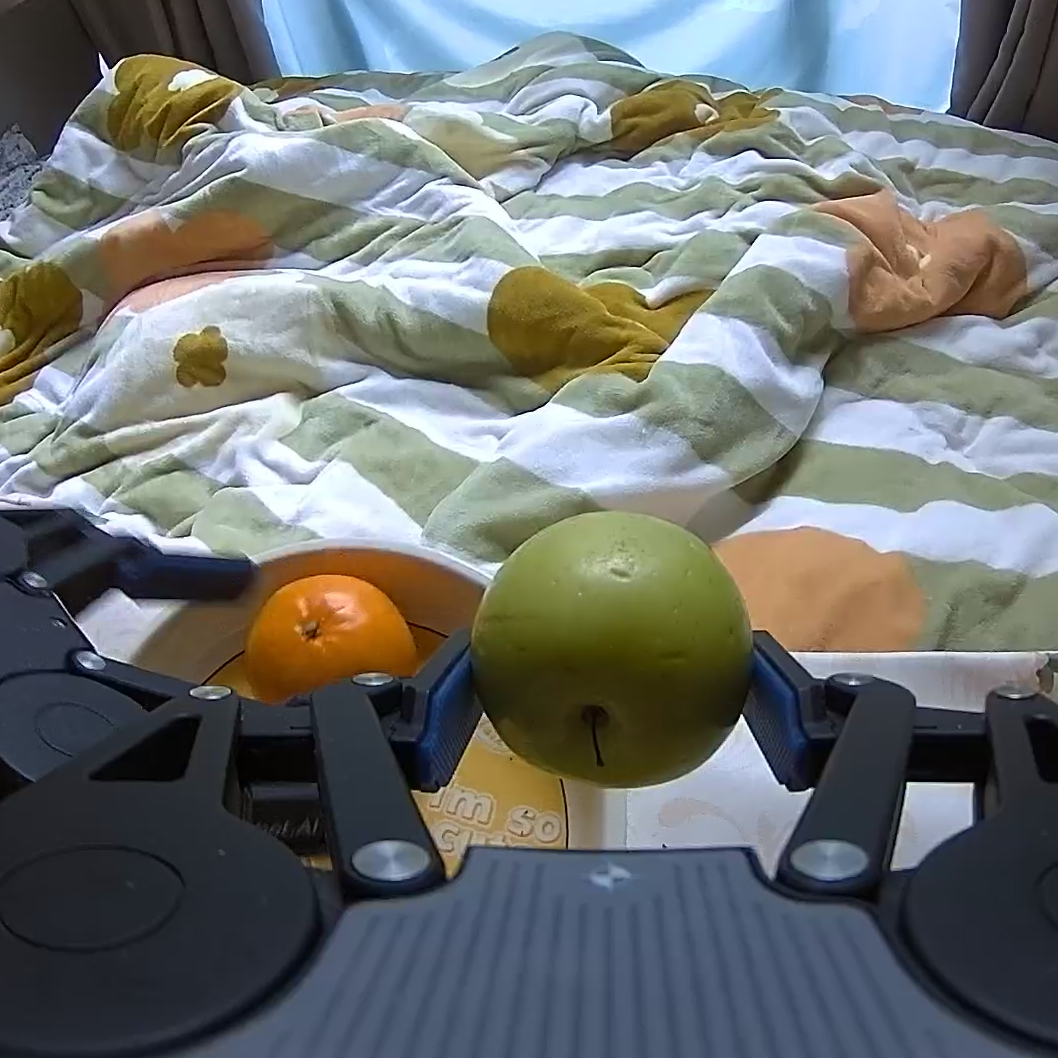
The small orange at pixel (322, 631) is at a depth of 21.6 cm.
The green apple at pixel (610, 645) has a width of 4.6 cm.
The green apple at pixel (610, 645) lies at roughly 10.9 cm from the camera.
